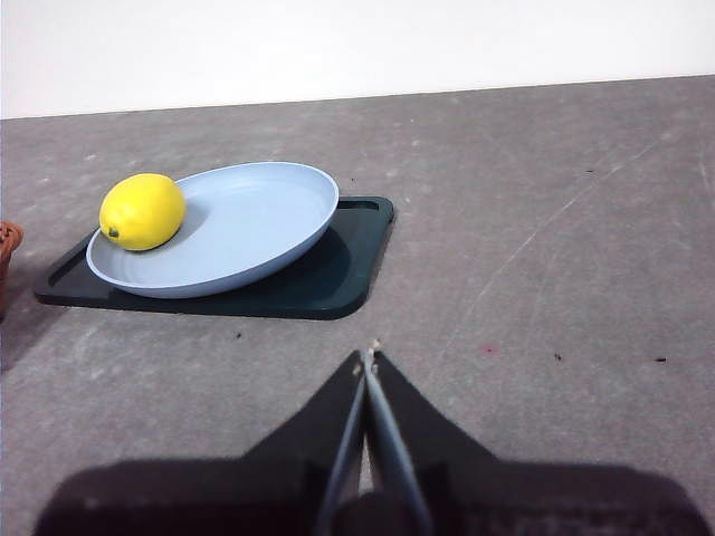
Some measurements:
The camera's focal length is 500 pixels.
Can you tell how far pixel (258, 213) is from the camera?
Somewhere near 44.6 centimetres.

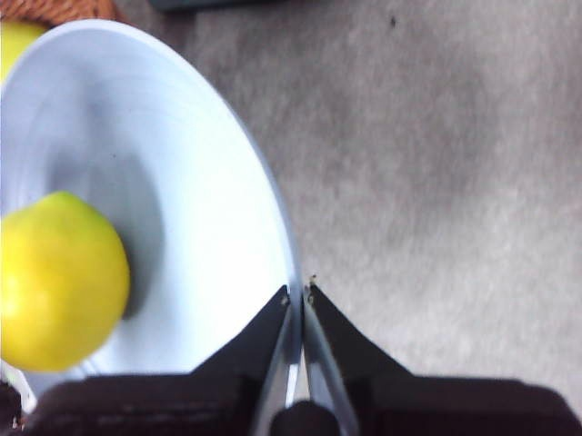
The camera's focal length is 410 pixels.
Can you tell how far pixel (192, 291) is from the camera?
Somewhere near 18.3 centimetres.

